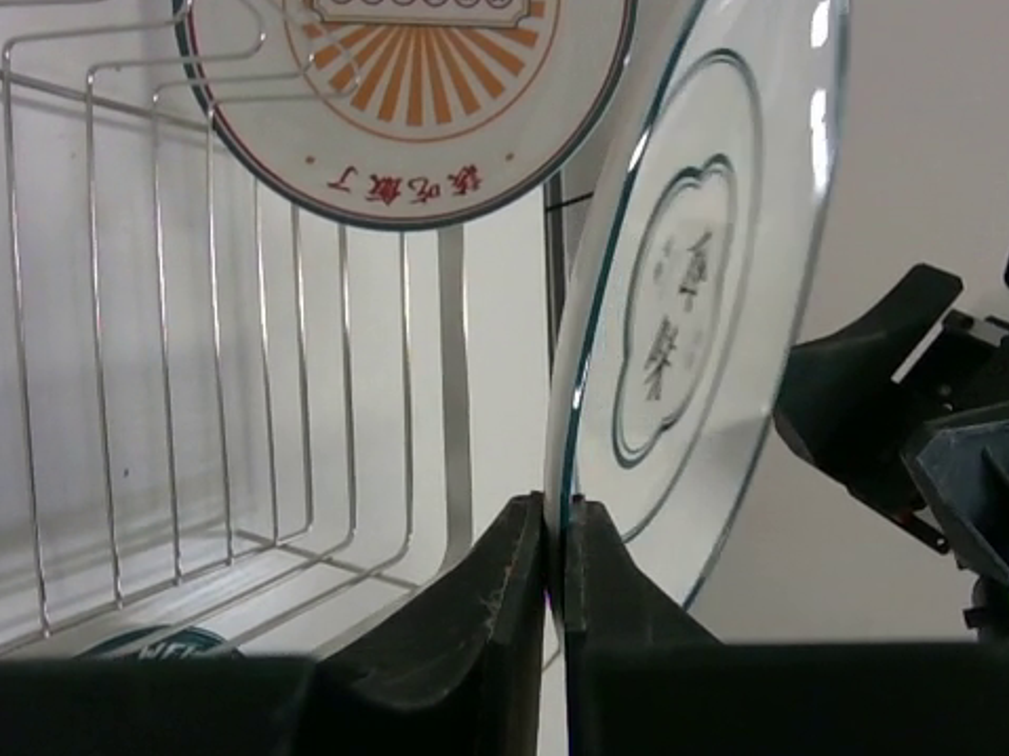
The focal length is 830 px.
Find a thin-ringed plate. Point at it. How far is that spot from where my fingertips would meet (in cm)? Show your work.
Where the fingertips would meet: at (556, 512), depth: about 14.9 cm
Thin-ringed plate: at (401, 62), depth: about 36.1 cm
Forward = object depth - fingertip depth = 36.1 - 14.9 = 21.2 cm
Right of the fingertips: about -7.8 cm
Down from the fingertips: about -17.1 cm
Distance = sqrt(forward^2 + right^2 + down^2) = sqrt(21.2^2 + (-7.8)^2 + (-17.1)^2) = 28.3 cm
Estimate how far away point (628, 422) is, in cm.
16.7
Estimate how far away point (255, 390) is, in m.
0.415
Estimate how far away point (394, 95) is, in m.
0.361
